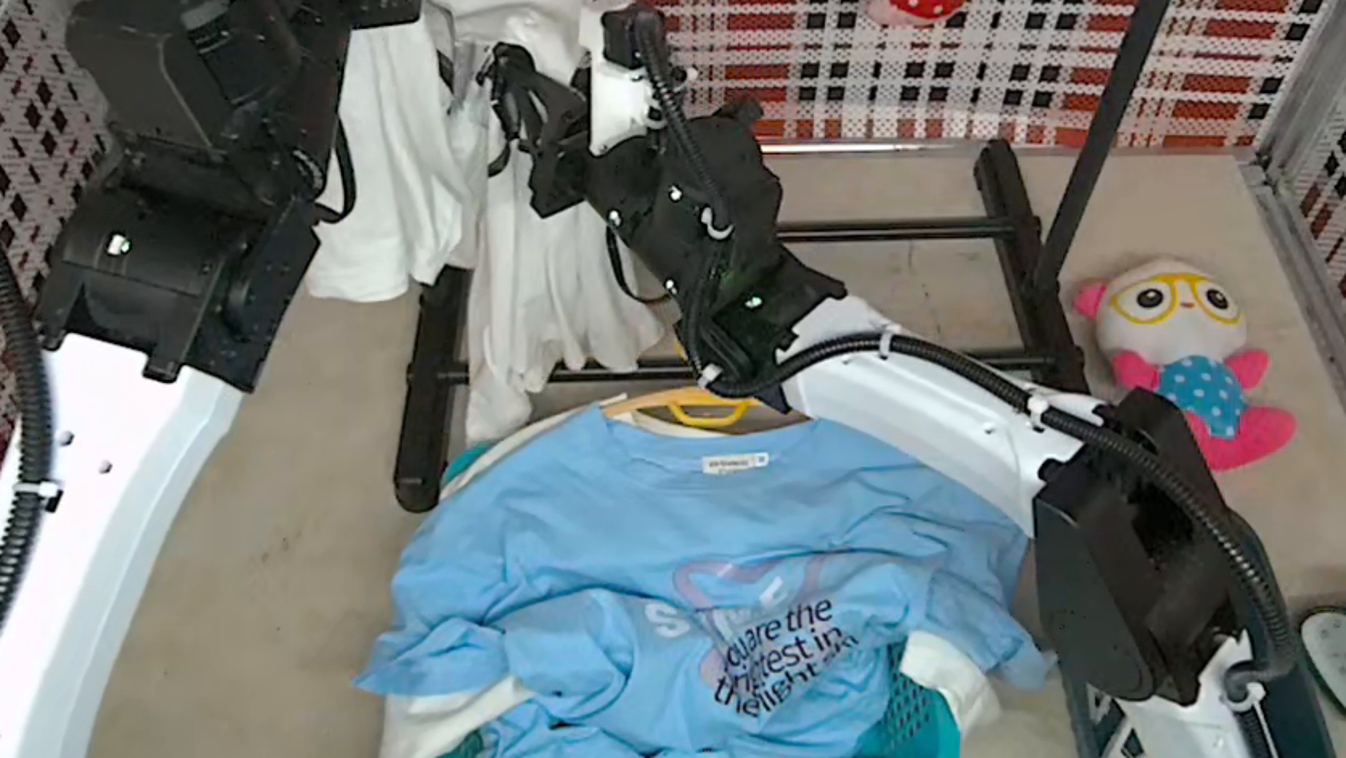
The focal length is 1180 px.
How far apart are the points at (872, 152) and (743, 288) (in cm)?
61.6
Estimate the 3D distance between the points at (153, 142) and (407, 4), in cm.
14.9
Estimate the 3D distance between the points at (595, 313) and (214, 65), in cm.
53.1
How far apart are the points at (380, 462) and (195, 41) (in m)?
0.646
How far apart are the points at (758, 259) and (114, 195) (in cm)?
35.2
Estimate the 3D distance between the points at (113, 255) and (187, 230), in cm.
2.8
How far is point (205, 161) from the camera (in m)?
0.444
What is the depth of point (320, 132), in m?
0.490
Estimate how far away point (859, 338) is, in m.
0.657
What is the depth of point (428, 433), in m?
0.992
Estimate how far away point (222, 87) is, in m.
0.435
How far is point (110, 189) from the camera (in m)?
0.468
